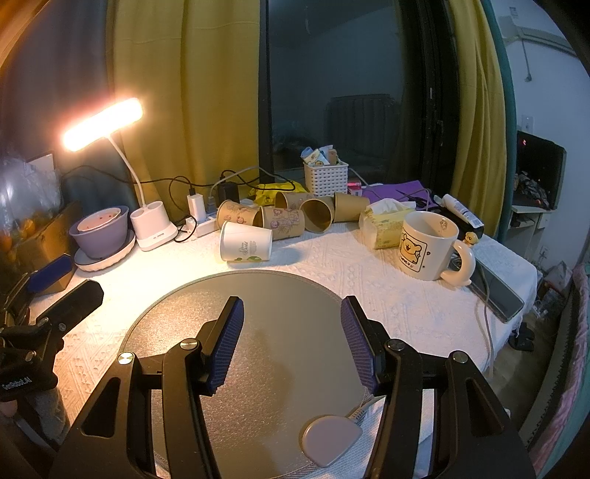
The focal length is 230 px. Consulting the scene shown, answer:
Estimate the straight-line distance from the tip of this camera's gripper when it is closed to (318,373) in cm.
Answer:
12.7

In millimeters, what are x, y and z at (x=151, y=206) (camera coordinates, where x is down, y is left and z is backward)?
(-84, 347, -476)

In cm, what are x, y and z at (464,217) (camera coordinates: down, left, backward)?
(-5.3, -38.8, -40.3)

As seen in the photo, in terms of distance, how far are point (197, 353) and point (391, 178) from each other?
3.882ft

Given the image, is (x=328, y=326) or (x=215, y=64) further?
(x=215, y=64)

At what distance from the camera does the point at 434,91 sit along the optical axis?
0.718 m

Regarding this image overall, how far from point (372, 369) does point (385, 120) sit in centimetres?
110.2

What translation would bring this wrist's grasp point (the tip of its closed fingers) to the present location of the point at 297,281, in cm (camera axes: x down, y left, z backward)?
(2.4, -0.7, -20.9)

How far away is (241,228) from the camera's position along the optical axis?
1.222 feet

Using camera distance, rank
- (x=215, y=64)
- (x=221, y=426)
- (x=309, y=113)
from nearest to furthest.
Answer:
(x=221, y=426)
(x=215, y=64)
(x=309, y=113)

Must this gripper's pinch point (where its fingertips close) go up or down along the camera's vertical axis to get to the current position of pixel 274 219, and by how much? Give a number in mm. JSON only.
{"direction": "up", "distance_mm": 77}

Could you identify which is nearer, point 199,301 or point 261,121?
point 199,301

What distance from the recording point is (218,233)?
49.6cm

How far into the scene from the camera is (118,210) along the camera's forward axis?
416mm

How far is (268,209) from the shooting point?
0.424 meters

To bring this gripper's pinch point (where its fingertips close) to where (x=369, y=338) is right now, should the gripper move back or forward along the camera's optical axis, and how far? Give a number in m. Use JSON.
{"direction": "back", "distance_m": 0.049}

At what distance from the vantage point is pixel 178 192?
0.498m

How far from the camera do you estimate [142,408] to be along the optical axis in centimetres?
4.9

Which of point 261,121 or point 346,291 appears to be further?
point 261,121

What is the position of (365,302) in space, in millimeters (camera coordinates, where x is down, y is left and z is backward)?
(85, -101, -294)

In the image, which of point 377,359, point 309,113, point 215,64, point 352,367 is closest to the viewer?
point 377,359

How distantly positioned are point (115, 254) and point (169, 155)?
10.45 inches

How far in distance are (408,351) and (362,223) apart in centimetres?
39.2

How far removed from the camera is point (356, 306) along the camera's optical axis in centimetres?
10.5

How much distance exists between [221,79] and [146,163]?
0.833 feet

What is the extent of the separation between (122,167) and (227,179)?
0.876ft

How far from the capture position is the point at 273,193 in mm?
547
